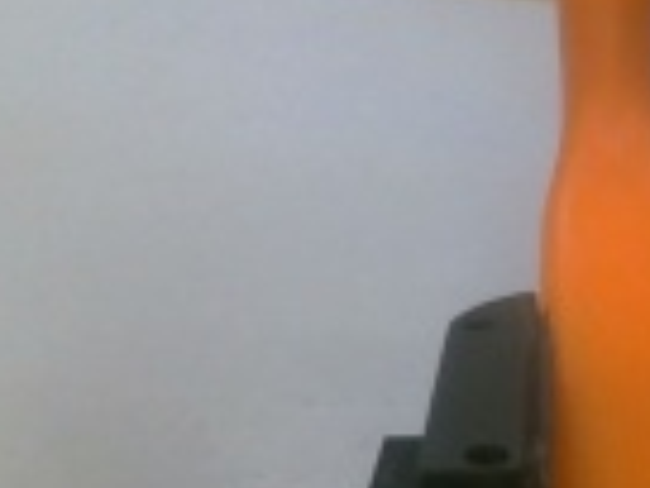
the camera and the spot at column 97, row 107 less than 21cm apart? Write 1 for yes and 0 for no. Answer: 0
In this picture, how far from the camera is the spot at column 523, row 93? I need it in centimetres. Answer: 32.1
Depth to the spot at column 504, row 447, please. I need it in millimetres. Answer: 77
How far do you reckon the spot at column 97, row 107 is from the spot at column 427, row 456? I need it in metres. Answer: 0.276
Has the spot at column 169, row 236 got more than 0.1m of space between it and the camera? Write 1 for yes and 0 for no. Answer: 1
